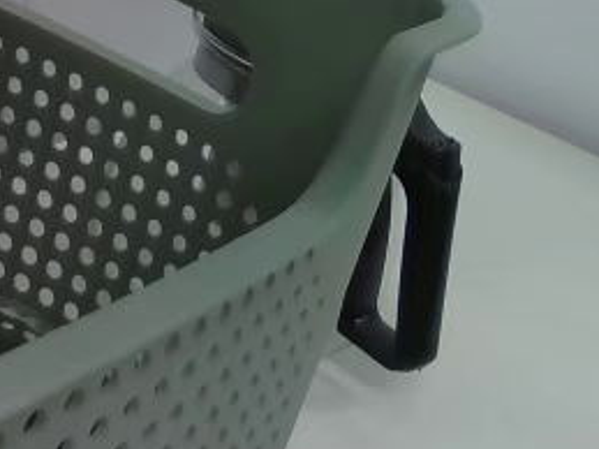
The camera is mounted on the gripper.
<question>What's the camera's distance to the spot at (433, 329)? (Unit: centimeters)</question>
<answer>About 53.4 centimetres.</answer>
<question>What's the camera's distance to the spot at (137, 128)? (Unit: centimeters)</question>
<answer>About 42.8 centimetres.</answer>
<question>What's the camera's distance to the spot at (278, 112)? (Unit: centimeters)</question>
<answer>About 40.1 centimetres.</answer>
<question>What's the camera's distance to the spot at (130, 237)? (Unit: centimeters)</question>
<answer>About 43.7 centimetres.</answer>
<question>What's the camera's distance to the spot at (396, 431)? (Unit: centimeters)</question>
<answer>About 53.6 centimetres.</answer>
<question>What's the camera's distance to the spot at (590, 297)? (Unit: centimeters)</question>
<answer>About 70.6 centimetres.</answer>
